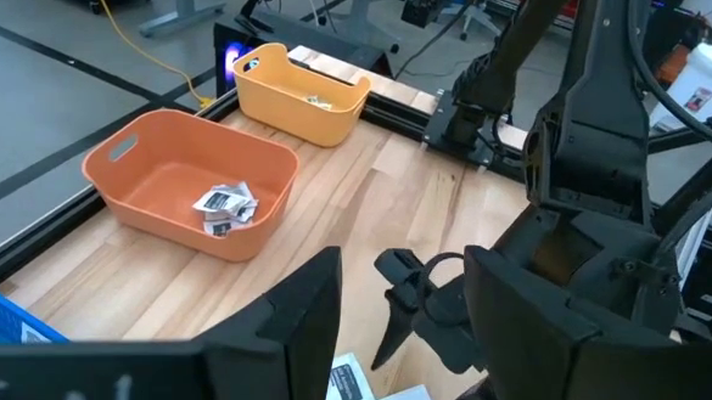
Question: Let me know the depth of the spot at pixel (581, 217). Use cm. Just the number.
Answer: 23.4

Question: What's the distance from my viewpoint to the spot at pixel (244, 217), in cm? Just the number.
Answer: 48.3

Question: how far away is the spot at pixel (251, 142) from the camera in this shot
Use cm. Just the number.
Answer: 49.4

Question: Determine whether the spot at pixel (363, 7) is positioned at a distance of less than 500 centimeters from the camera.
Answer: yep

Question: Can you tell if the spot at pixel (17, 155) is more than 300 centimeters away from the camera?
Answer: nope

